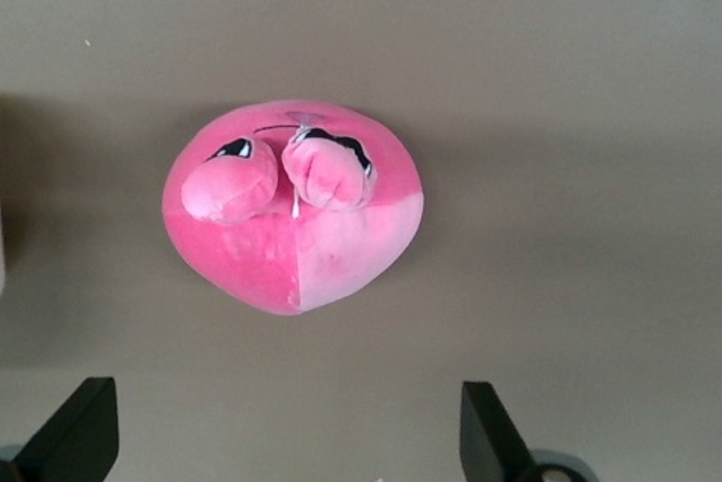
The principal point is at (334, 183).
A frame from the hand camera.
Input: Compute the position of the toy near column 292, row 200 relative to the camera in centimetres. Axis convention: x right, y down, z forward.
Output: (-2.5, 1.0, 35.2)
